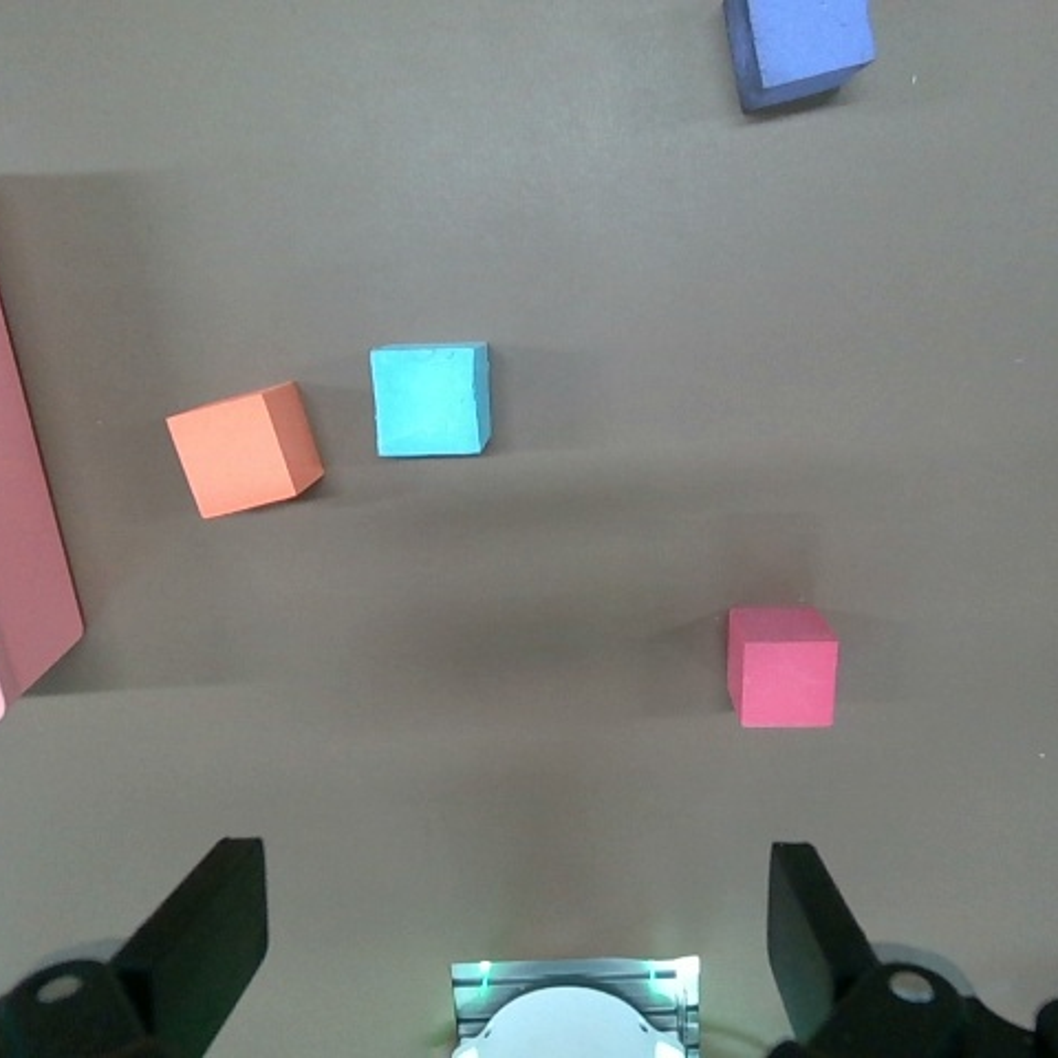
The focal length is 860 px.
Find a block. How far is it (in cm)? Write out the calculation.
Position in the image: (247, 452)
Endpoints: (184, 471), (311, 432)
Span in the image = sqrt((311 - 184)^2 + (471 - 432)^2) = 133 px
Real span ≈ 7.8 cm
Distance from the camera = focal length * real span / span in the image = 860 * 7.8 / 133 = 50.4 cm
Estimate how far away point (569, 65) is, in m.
0.487
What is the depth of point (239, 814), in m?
0.633
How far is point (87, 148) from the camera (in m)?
0.501
